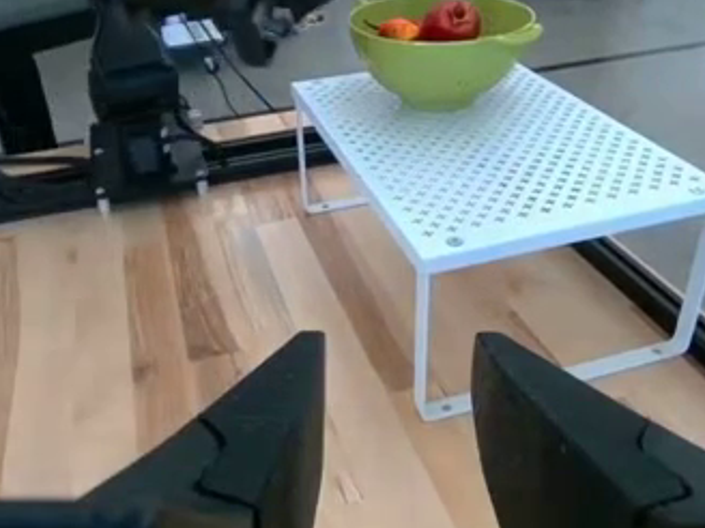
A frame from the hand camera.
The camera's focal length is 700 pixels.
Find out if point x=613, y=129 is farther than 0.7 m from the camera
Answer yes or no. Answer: no
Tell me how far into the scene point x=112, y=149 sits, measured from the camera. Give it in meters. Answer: roughly 0.719 m
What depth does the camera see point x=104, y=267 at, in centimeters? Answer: roughly 64.9 cm
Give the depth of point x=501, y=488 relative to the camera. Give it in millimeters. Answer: roughly 91 mm
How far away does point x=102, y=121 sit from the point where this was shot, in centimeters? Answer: roughly 71.4 cm
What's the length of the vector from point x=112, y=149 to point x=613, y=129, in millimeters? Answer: roughly 488 mm
